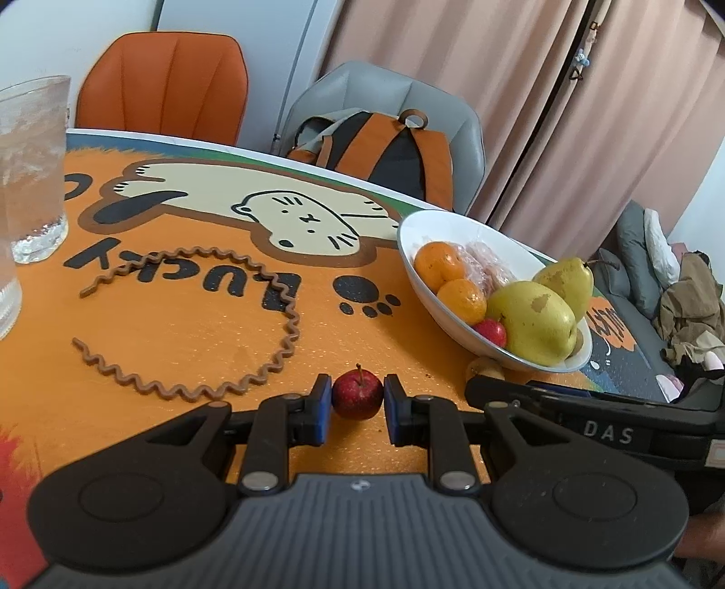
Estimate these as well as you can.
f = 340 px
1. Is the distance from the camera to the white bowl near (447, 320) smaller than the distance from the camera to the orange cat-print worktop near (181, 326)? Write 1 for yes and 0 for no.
0
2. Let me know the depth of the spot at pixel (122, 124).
64.4 cm
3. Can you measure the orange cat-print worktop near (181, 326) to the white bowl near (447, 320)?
16.8 cm
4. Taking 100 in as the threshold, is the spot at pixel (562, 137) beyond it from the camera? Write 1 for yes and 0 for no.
0
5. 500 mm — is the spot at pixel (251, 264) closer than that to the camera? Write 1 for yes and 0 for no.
1
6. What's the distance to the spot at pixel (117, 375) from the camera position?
13.7 cm
